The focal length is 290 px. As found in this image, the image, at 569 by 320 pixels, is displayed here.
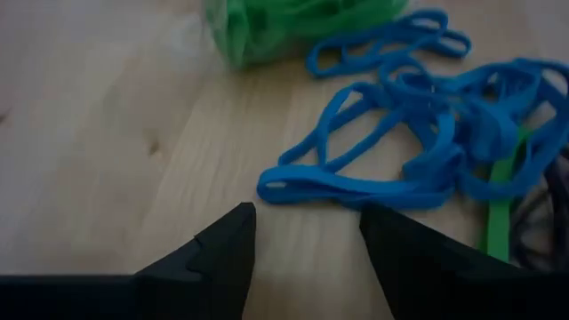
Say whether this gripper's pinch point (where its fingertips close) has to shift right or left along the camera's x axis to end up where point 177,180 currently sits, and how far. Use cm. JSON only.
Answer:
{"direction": "left", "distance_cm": 5.1}

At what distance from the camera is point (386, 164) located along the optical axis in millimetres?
113

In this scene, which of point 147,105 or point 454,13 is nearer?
point 147,105

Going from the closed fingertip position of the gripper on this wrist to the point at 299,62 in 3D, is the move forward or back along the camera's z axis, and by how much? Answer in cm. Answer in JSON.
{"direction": "forward", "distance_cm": 2.8}

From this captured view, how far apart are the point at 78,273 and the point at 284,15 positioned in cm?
12.3

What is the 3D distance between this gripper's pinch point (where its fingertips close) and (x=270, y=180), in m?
0.022

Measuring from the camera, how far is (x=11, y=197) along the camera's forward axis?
0.101m

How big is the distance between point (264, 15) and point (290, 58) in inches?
0.94

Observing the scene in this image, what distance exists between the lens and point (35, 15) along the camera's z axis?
144 millimetres

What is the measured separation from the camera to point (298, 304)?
3.56 inches

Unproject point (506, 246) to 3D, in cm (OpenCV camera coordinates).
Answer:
(7.0, 2.7, 9.1)

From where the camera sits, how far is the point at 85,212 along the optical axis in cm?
10.0

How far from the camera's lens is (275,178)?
0.100 m

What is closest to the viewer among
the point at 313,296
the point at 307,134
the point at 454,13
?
the point at 313,296

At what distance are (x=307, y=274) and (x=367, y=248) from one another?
2.3 cm

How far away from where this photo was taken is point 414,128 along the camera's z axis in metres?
0.117

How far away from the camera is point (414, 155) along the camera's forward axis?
0.116 meters

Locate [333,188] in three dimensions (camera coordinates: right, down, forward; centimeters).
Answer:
(1.7, 0.9, 10.1)

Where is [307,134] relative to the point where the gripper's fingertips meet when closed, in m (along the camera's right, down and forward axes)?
(-0.002, -0.030, 0.009)

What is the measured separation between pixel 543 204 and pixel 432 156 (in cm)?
4.8

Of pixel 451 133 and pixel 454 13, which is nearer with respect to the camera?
pixel 451 133

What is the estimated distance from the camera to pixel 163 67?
0.132 meters

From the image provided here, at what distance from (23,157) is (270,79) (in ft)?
0.337

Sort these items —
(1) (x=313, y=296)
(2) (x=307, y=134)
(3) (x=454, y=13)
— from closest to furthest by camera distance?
(1) (x=313, y=296) < (2) (x=307, y=134) < (3) (x=454, y=13)

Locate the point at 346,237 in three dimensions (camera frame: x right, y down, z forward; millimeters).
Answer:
(21, 26, 100)

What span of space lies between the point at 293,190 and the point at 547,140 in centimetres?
9.4
